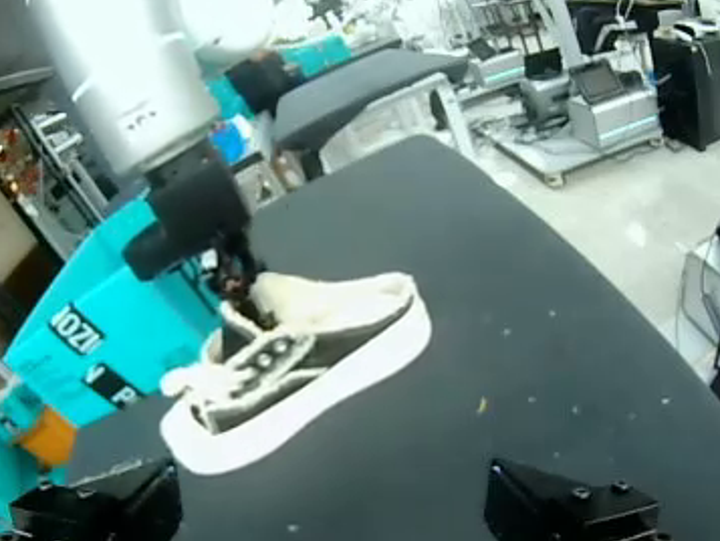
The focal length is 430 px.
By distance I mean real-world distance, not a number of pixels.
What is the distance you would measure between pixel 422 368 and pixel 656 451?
0.655 feet

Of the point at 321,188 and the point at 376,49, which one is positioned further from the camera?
the point at 376,49

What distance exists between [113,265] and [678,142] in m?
2.396

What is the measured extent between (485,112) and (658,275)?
1941mm

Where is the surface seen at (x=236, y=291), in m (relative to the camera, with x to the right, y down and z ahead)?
(-0.093, 0.015, 0.313)

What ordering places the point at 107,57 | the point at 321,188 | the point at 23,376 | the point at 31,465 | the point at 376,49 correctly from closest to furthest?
the point at 107,57
the point at 23,376
the point at 321,188
the point at 31,465
the point at 376,49

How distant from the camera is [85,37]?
0.701 feet

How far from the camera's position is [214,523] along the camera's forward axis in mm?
294

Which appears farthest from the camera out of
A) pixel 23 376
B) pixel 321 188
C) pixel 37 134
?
pixel 37 134

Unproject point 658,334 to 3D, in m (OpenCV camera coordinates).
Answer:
(0.232, 0.041, 0.269)

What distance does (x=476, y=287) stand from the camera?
39.6 cm

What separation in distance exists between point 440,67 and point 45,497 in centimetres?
146.3

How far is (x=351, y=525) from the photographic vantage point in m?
0.255

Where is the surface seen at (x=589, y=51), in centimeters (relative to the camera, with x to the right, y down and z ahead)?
(126.0, -122.9, 186.6)

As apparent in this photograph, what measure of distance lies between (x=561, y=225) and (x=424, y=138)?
3.392 feet

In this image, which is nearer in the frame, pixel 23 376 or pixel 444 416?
pixel 444 416

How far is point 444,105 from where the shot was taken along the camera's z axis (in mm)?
1368

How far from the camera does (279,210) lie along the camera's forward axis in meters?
0.769

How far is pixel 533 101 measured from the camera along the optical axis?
210.1cm

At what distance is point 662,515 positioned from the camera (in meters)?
0.171

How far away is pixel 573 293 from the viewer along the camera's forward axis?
33.9 centimetres

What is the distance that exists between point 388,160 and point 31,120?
3.570 metres

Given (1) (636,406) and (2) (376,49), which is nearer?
(1) (636,406)
